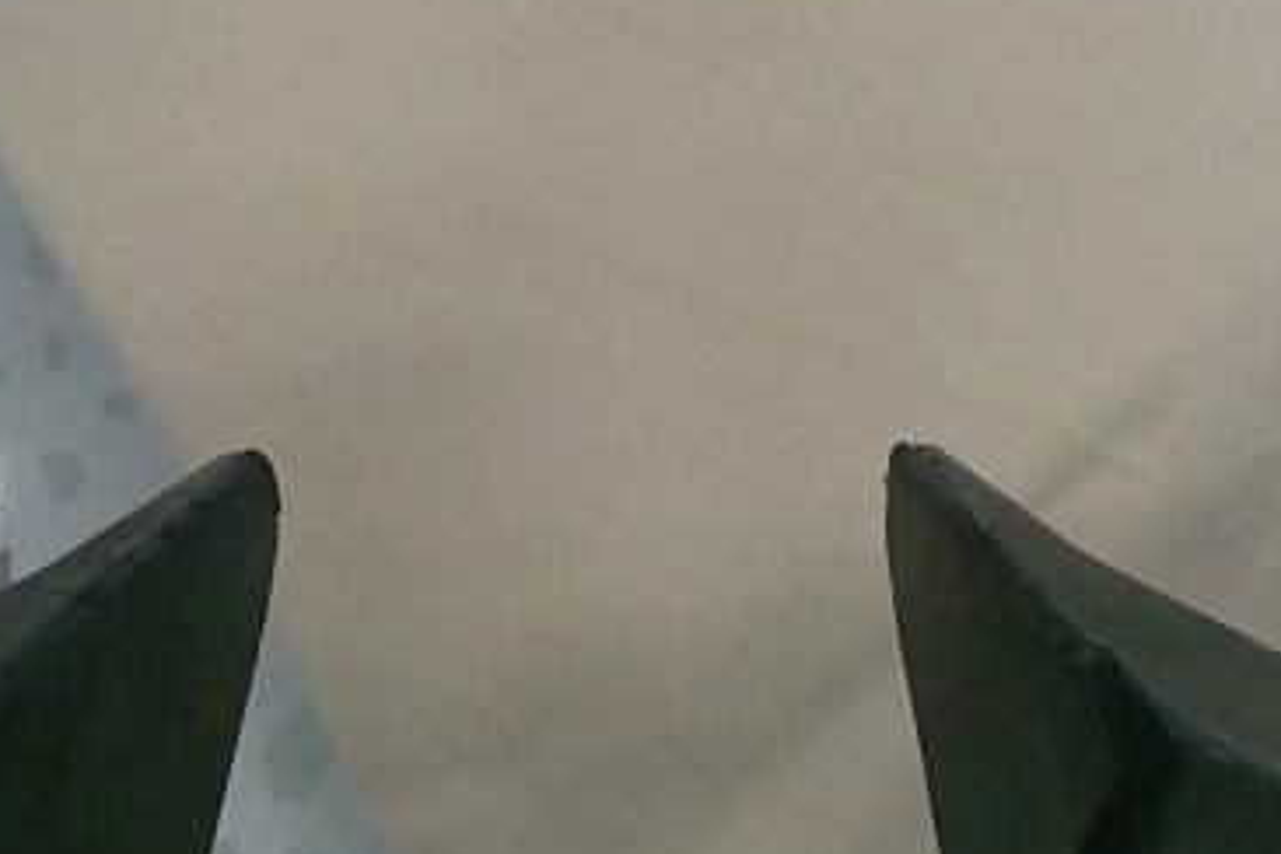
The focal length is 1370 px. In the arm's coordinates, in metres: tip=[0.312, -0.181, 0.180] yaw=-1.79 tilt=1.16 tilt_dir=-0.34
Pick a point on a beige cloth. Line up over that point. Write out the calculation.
Beige cloth: at (859, 47)
Spot straight below the gripper: (453, 542)
Error right in the image ≈ 0.079 m
Error up in the image ≈ 0.101 m
Image right, in the arm's axes = (cos(yaw), sin(yaw)) = (cos(-1.79), sin(-1.79)) = (-0.217, -0.976)
Image up, in the arm's axes = (-sin(yaw), cos(yaw)) = (0.976, -0.217)
Move = error right × image right + error up × image up = 0.079 × (-0.217, -0.976) + 0.101 × (0.976, -0.217) = (0.081, -0.099) m
New position = tip + move = (0.312, -0.181) + (0.081, -0.099) = (0.393, -0.280) m
Length of the move = √(0.081² + (-0.099)²) = 0.128 m
Lined up before moving (within 0.02 m)? 0.128 ≥ 0.02, so no
